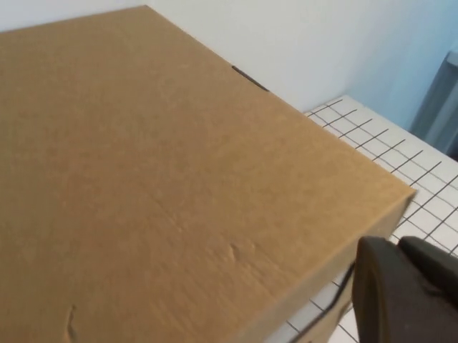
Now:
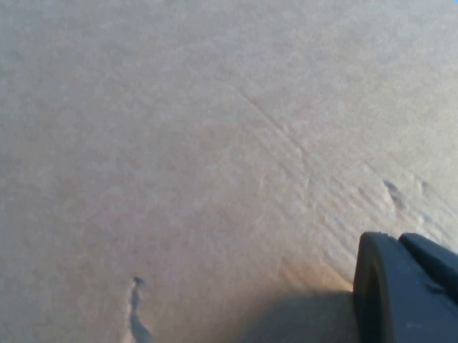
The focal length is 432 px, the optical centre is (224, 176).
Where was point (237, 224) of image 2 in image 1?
[135, 275]
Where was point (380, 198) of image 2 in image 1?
[226, 254]
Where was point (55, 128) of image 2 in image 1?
[37, 228]
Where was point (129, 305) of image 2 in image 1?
[68, 319]
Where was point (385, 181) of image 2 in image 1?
[231, 244]
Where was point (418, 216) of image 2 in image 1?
[248, 265]
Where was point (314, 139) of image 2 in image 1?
[192, 222]
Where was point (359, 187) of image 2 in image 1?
[214, 249]
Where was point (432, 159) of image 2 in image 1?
[266, 230]
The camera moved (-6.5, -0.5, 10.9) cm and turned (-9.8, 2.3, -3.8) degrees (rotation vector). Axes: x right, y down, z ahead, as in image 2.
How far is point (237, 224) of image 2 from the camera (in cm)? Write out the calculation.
Same point in image 1: (135, 275)
Lens distortion: small
With the camera's turn undone = (135, 275) rotated by (9.8, -2.3, 3.8) degrees = (115, 194)
Shift in x = 115 - 237 = -122 px
Pixels from centre = 115 - 224 = -109 px
Depth = (focal length * move right - pixels from centre * move ahead) / shift = (432 * (-6.5) - (-109) * 10.9) / (-122) = (-2808 - (-1188.1)) / (-122) = -1619.9 / (-122) = 13.3 cm
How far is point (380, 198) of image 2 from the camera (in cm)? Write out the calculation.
Same point in image 1: (226, 254)
Lens distortion: small
With the camera's turn undone = (226, 254) rotated by (9.8, -2.3, 3.8) degrees = (206, 179)
Shift in x = 206 - 380 = -174 px
Pixels from centre = 206 - 224 = -18 px
Depth = (focal length * move right - pixels from centre * move ahead) / shift = (432 * (-6.5) - (-18) * 10.9) / (-174) = (-2808 - (-196.2)) / (-174) = -2611.8 / (-174) = 15.0 cm
